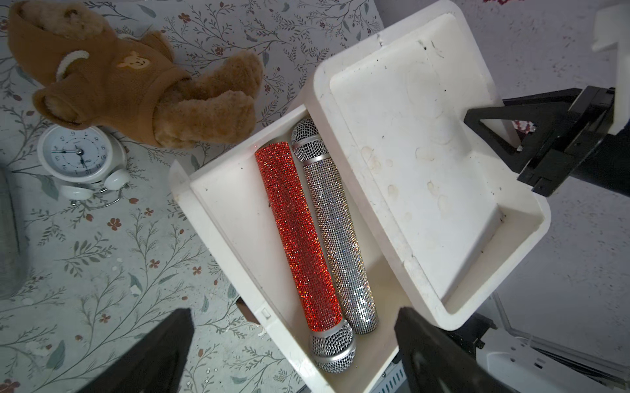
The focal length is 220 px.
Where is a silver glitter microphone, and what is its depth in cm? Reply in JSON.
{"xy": [351, 284], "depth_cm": 24.2}
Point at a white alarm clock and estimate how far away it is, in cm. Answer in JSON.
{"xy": [84, 157], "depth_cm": 28.8}
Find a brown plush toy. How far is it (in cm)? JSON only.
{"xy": [112, 81], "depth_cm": 27.3}
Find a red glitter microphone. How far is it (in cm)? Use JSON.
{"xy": [333, 347], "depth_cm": 21.9}
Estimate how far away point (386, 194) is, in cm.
22.3
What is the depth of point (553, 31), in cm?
40.6
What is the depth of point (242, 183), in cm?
24.7
